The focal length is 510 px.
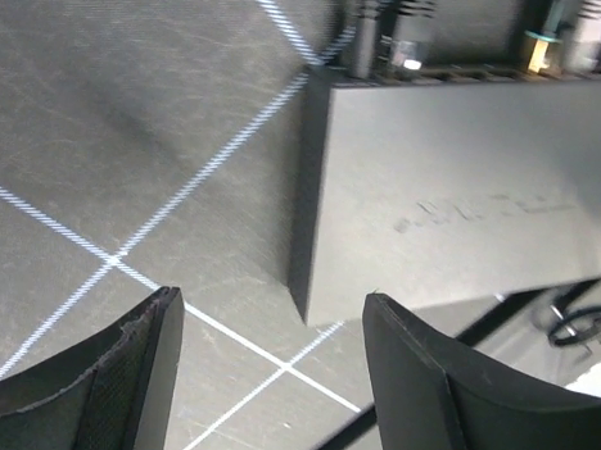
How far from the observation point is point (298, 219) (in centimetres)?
20.1

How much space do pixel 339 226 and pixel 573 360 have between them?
23.7 cm

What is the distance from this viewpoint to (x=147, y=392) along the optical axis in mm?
107

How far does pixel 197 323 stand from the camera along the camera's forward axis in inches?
8.64

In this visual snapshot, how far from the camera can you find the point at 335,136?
16.3cm

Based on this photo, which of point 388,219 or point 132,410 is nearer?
point 132,410

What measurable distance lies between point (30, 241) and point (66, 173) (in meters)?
0.030

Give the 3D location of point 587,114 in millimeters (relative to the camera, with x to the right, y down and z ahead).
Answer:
(108, -42, 193)

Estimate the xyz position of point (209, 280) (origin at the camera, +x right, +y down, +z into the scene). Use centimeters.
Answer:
(-3.8, 2.3, 20.9)

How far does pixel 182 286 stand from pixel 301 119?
0.083 m

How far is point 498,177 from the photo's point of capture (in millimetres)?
196

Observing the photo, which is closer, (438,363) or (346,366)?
(438,363)

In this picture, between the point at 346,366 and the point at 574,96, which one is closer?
the point at 574,96

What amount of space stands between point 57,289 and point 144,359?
0.099 meters

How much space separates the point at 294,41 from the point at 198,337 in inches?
5.22

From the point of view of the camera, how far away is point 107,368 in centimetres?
8.6

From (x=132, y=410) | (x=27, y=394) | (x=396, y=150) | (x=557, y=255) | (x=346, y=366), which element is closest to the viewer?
(x=27, y=394)

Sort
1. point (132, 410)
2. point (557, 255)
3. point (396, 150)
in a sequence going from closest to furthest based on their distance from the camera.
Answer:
point (132, 410) → point (396, 150) → point (557, 255)

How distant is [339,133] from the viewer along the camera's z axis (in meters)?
0.163

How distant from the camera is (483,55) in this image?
0.633 feet

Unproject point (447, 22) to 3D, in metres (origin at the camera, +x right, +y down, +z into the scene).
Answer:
(0.052, -0.072, 0.181)

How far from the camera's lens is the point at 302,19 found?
164 mm

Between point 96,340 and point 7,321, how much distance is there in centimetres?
11.3
